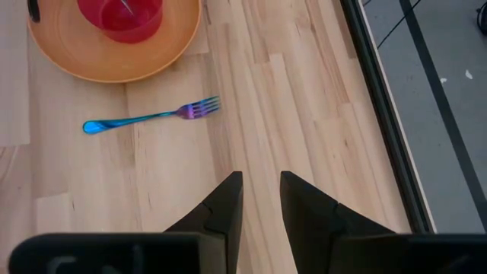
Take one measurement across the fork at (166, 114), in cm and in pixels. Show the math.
True size ≈ 19.9 cm
Endpoints: (84, 131), (219, 104)
Size in the image = √((219 - 84)² + (131 - 104)²) = 138 px
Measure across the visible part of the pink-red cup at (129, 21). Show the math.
True size ≈ 10.2 cm
Endpoints: (90, 21), (160, 21)
Size in the image = 160 - 90 = 70 px
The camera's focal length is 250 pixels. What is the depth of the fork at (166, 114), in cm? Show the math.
Distance = focal length × true size / size in the image = 250 × 19.9 / 138 = 36.1 cm
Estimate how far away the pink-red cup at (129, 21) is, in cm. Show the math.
Distance = focal length × true size / size in the image = 250 × 10.2 / 70 = 36.4 cm
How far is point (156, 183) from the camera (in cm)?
34.9
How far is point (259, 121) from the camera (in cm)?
38.4
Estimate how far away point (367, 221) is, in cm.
6.5
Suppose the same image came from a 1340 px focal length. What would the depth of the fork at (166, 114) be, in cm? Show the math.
Distance = focal length × true size / size in the image = 1340 × 19.9 / 138 = 193.2 cm
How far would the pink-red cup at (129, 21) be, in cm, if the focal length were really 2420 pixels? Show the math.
Distance = focal length × true size / size in the image = 2420 × 10.2 / 70 = 352.6 cm
